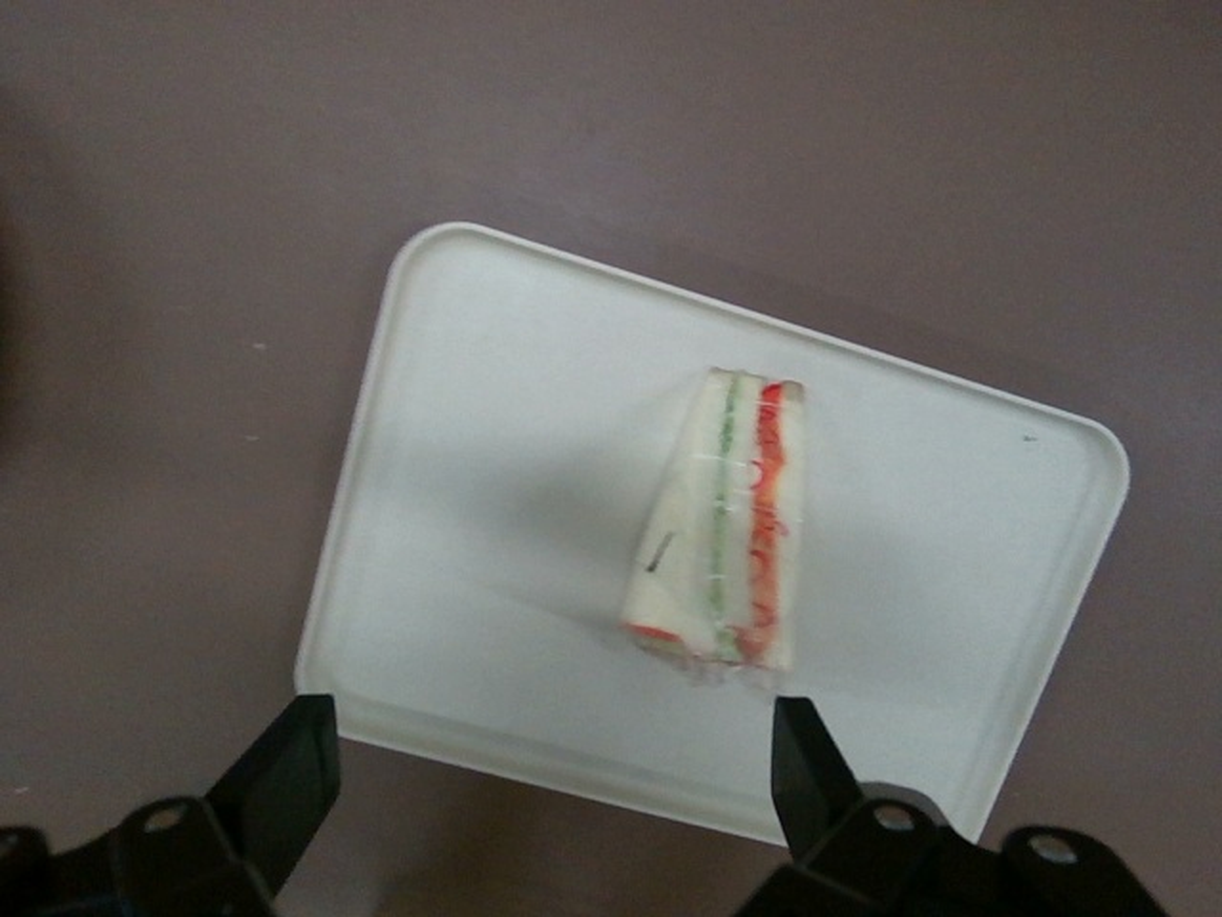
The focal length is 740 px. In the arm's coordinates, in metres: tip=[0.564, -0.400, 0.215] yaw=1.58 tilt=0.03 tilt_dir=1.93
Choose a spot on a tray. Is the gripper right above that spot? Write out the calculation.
Tray: pixel (531, 377)
Spot straight below the gripper: (576, 507)
Offset right in the image ~ -0.020 m
Offset up in the image ~ 0.065 m
Image right, in the arm's axes = (cos(yaw), sin(yaw)) = (cos(1.58), sin(1.58)) = (-0.009, 1.000)
Image up, in the arm's axes = (-sin(yaw), cos(yaw)) = (-1.000, -0.009)
Move = offset right * image right + offset up * image up = -0.020 * (-0.009, 1.000) + 0.065 * (-1.000, -0.009) = (-0.065, -0.021) m
Goal = tip + move = (0.564, -0.400) + (-0.065, -0.021) = (0.499, -0.421) m
Length of the move = sqrt((-0.065)**2 + (-0.021)**2) = 0.068 m
Lined up (within 0.02 m)? 0.068 >= 0.02, so no
